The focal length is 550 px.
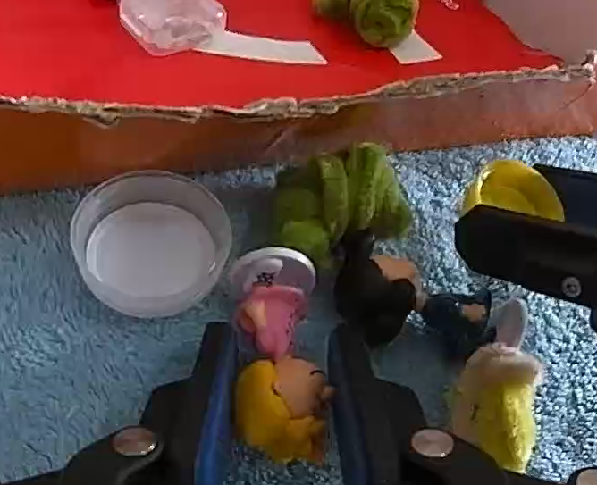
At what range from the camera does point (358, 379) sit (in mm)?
100

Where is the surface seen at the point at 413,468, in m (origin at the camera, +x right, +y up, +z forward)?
(0.017, -0.034, 0.077)

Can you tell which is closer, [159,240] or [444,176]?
[159,240]

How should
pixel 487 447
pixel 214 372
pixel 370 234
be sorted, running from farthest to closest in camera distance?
pixel 370 234 > pixel 487 447 > pixel 214 372

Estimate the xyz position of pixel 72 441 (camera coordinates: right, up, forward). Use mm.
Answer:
(-50, -46, 111)

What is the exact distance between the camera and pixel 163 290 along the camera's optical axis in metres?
0.133

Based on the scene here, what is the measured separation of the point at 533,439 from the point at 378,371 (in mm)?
44

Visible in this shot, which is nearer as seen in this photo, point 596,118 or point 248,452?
point 248,452

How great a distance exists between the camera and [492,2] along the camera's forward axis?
0.277m

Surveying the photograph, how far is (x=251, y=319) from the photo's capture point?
125 millimetres

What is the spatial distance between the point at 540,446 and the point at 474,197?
0.072m

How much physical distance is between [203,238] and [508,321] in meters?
0.085

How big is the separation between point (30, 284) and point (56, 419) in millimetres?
37

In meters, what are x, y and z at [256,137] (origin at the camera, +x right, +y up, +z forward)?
(-0.011, 0.027, 0.138)

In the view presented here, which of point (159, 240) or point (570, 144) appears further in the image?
point (570, 144)

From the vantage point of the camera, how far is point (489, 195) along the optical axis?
0.153 meters

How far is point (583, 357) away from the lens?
153mm

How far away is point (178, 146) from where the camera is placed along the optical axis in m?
0.135

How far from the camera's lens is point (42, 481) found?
2.90 inches

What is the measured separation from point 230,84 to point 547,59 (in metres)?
0.158

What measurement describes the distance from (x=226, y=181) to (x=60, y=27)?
0.333 ft

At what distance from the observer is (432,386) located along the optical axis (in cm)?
13.8

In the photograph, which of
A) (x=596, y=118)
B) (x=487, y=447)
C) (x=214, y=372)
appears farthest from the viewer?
(x=596, y=118)
